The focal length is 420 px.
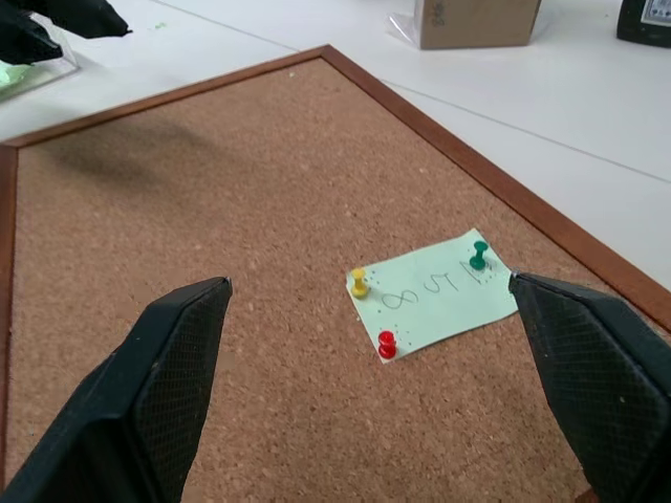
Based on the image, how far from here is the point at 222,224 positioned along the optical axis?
0.233 m

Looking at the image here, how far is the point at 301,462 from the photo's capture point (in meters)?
0.148

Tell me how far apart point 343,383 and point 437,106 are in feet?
0.802

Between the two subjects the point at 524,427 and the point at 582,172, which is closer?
the point at 524,427

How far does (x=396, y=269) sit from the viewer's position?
0.203m

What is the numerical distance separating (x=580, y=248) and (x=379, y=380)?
4.83 inches

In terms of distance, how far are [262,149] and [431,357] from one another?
0.593 ft

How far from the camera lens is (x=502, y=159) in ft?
0.901

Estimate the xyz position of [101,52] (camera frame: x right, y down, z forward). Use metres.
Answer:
(-0.249, -0.216, 0.439)

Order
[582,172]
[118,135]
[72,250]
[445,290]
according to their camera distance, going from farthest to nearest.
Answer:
[118,135], [582,172], [72,250], [445,290]

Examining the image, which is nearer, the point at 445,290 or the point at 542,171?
the point at 445,290

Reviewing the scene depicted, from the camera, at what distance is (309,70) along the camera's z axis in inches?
13.97

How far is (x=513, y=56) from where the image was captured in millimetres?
376

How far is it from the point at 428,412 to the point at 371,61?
33.1cm

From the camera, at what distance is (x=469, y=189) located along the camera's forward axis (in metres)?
0.239

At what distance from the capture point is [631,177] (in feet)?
0.833

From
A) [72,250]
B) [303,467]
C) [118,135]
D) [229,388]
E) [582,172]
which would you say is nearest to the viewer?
[303,467]

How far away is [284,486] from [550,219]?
0.182 metres

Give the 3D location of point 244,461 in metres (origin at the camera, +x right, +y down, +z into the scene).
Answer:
(-0.032, 0.077, 0.150)

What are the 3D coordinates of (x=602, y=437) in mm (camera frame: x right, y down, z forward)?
(46, 31, 69)

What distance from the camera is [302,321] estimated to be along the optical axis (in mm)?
188
